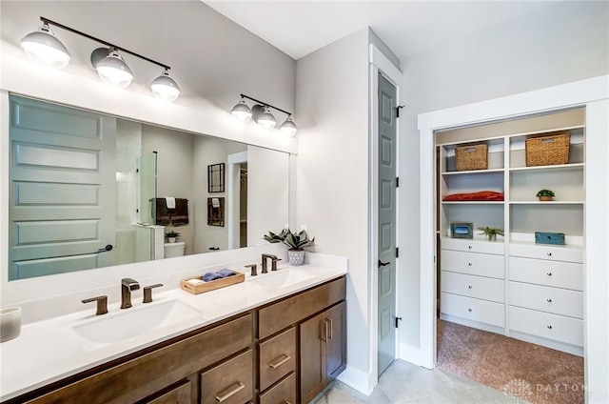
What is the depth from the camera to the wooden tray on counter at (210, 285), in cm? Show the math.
Opposite edges: (181, 289), (245, 274)
True span across the line of sight ≈ 38.7 cm
Apparent span = √((245 - 181)² + (289 - 274)²) = 66 px
Focal length ≈ 270 px
Distance = focal length × true span / apparent span = 270 × 38.7 / 66 = 158.3 cm
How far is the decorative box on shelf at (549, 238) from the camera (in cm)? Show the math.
Opposite edges: (534, 238), (565, 239)
True span across the line of sight ≈ 30.2 cm
Apparent span = √((565 - 534)² + (239 - 238)²) = 31 px
Distance = focal length × true span / apparent span = 270 × 30.2 / 31 = 263.0 cm
